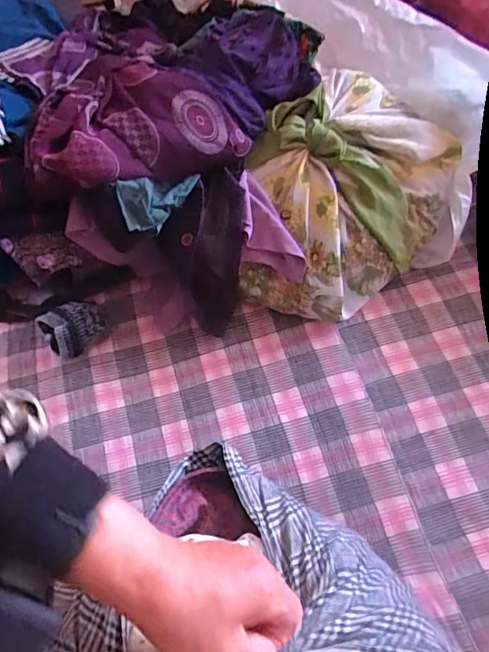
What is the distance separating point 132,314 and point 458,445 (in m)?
0.468

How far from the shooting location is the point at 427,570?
53.7cm

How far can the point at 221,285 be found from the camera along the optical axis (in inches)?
25.92

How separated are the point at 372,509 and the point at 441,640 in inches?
7.52

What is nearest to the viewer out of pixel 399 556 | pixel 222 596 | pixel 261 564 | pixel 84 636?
pixel 222 596

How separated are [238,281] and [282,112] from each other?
0.241m

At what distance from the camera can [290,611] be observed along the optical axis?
30.2 centimetres

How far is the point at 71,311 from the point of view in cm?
64.8

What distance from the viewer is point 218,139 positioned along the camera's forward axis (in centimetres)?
60.7

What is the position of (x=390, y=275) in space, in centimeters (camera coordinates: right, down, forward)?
(20.0, -6.9, 66.5)

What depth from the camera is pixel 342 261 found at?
2.067 feet

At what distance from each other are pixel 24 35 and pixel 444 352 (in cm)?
76.9

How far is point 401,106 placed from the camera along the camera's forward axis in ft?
2.283

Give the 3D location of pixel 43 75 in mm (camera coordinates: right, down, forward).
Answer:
(-269, -337, 652)

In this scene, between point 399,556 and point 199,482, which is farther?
point 399,556

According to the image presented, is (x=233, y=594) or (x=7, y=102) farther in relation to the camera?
(x=7, y=102)

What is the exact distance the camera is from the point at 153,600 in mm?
262

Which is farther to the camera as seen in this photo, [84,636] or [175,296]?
[175,296]

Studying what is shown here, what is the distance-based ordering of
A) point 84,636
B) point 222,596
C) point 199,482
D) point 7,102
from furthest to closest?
1. point 7,102
2. point 199,482
3. point 84,636
4. point 222,596

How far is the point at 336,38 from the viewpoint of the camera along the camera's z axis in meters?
0.707

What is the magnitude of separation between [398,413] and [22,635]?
47.4 centimetres

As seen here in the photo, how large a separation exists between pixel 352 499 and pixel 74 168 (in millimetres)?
499

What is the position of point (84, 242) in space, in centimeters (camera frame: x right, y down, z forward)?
(-20.7, -10.8, 62.9)
